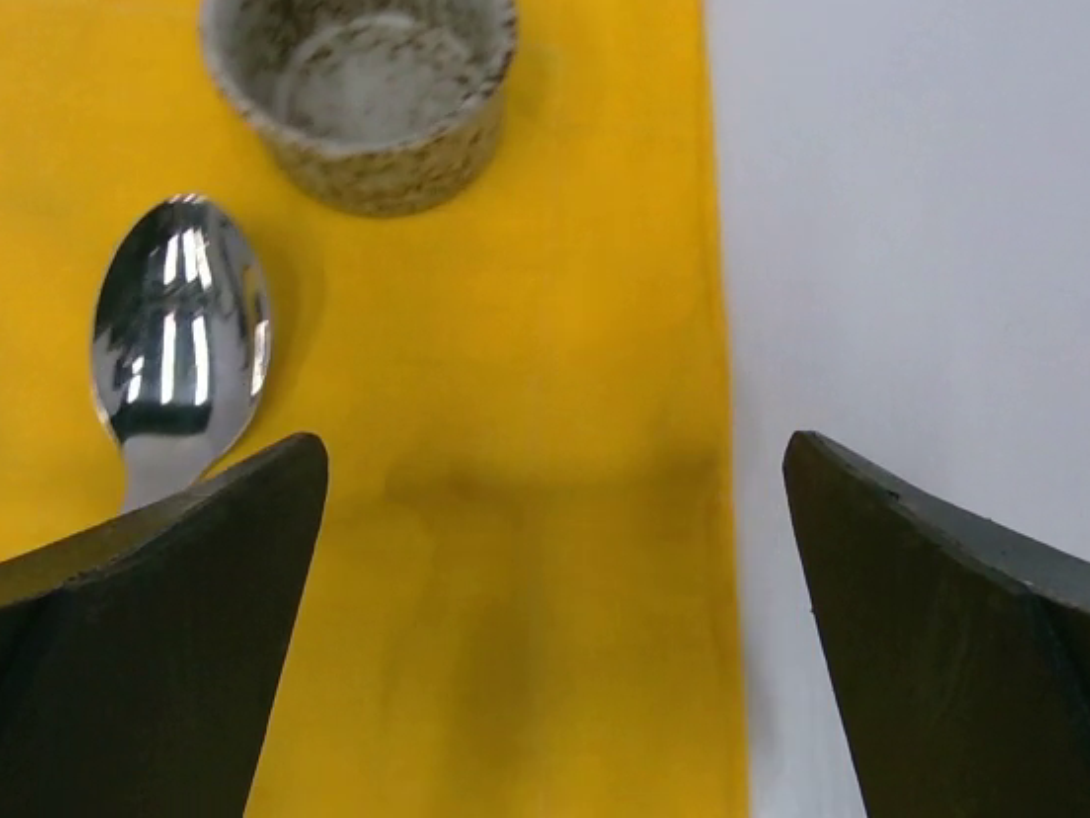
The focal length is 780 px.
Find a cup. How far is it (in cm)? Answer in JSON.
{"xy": [362, 52], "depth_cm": 21.2}
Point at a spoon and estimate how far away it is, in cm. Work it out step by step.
Location: (182, 340)
Opposite edges: (91, 353), (269, 353)
Apparent span = 269 - 91 = 178 px
Actual span ≈ 3.8 cm
Distance from the camera = focal length × actual span / apparent span = 780 × 3.8 / 178 = 16.7 cm
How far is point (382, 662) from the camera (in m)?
0.17
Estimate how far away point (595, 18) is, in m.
0.23
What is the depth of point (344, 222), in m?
0.20
